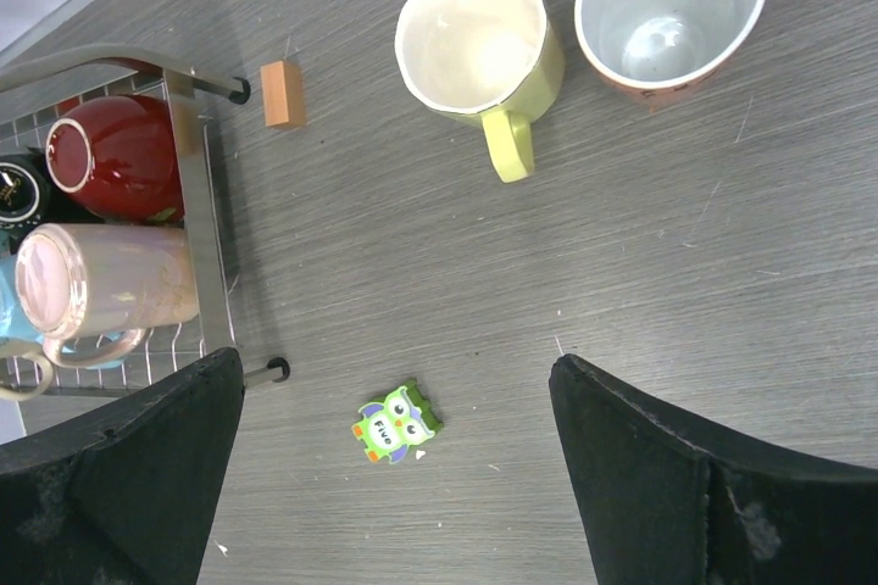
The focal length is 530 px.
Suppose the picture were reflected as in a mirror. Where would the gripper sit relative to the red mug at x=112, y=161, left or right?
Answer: Left.
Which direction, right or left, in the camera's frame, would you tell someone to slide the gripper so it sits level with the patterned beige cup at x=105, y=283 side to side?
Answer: Left.
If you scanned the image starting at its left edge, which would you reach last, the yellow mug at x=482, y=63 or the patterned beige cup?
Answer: The yellow mug.
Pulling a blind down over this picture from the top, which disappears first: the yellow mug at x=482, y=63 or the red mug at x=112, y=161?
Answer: The yellow mug.
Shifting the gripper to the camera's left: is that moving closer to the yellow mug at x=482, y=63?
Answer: No.
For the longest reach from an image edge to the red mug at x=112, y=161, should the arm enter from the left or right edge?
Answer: Right.
